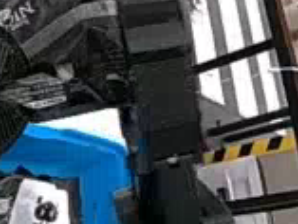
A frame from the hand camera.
**Work out whether point column 236, row 31 or point column 239, row 149 is the more distant one.
a: point column 239, row 149
b: point column 236, row 31**
b: point column 236, row 31

**Work out whether point column 217, row 82 or point column 272, row 190 is the more distant one.
a: point column 217, row 82
b: point column 272, row 190**
a: point column 217, row 82

**Work out whether point column 19, row 215 or point column 93, row 137 is the more distant one.
a: point column 19, row 215
b: point column 93, row 137**
b: point column 93, row 137

**How far from point column 217, row 82 is point column 236, row 31?
a: 2.11 m
b: 1.05 m
c: 4.26 m
d: 8.60 m**
b: 1.05 m

**Can you tell how far point column 63, row 132 is from the camera?
a: 0.89 m
b: 0.49 m
c: 2.95 m
d: 1.62 m**
b: 0.49 m

**Straight-line distance, point column 239, row 149 to point column 63, row 132?
a: 4.27 m
b: 1.13 m
c: 8.29 m
d: 2.20 m**
d: 2.20 m

